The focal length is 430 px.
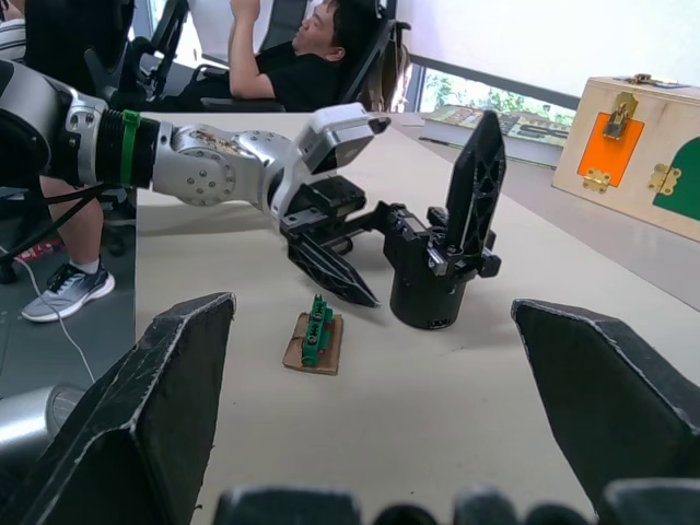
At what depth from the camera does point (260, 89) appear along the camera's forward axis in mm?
1222

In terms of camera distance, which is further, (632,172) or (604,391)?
(632,172)

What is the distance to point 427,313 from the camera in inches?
10.56

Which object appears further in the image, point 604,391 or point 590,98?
point 590,98

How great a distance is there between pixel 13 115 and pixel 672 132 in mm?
562

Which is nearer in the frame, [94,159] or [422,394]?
[422,394]

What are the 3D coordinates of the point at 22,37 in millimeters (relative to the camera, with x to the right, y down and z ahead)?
(-844, -577, 1089)

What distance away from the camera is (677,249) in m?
0.410

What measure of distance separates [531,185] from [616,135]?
10.4 cm

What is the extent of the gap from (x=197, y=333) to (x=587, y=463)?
0.075m

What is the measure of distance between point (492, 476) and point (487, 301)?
0.141 metres

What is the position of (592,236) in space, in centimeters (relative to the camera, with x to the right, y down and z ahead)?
(23.9, -2.5, 42.1)

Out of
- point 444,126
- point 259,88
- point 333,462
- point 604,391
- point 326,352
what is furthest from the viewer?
point 259,88

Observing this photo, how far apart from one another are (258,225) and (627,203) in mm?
401

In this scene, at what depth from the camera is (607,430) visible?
0.236 feet

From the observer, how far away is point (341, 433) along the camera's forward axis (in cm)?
20.4

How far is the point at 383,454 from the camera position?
19.6 cm

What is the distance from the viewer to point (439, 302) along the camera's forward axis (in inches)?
10.38

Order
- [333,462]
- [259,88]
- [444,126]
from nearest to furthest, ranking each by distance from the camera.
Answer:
[333,462]
[444,126]
[259,88]

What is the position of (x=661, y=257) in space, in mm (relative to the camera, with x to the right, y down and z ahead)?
(287, -4, 393)

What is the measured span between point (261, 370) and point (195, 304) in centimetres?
15.2

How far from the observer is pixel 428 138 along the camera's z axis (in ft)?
2.203

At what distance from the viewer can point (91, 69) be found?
1.229 m
